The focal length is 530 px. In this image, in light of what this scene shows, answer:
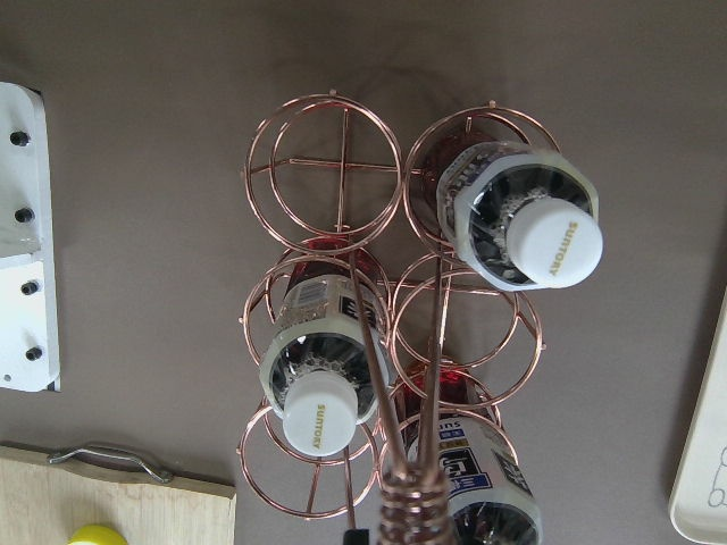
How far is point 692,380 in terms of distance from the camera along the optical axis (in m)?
0.419

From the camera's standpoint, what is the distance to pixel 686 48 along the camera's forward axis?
353 mm

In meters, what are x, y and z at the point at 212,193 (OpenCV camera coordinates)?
(-0.118, -0.064, 0.413)

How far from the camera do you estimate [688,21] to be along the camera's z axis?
1.143 feet

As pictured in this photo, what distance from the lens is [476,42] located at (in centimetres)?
36.5

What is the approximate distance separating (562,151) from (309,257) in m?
0.197

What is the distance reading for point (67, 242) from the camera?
1.431 ft

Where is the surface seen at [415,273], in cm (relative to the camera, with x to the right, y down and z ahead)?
(4.0, -0.2, 41.5)

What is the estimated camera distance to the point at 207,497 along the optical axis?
0.475 m

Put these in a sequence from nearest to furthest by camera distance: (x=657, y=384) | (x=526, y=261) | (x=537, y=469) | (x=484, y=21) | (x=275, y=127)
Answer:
(x=526, y=261) < (x=484, y=21) < (x=275, y=127) < (x=657, y=384) < (x=537, y=469)

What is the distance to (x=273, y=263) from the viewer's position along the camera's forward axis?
425mm

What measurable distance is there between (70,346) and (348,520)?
0.965 ft

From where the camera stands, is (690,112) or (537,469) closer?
(690,112)

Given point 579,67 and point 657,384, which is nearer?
point 579,67

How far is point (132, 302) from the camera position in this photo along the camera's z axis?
17.55 inches

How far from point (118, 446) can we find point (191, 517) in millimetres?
93

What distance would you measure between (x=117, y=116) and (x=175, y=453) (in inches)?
11.69

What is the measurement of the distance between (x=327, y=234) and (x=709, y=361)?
0.313 m

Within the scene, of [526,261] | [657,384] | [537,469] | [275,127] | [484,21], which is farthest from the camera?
[537,469]

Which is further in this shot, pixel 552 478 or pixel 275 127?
pixel 552 478

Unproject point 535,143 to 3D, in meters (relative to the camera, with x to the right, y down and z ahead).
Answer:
(0.123, -0.095, 0.381)

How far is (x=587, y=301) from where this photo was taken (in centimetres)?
40.9

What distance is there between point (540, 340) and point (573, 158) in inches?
5.38
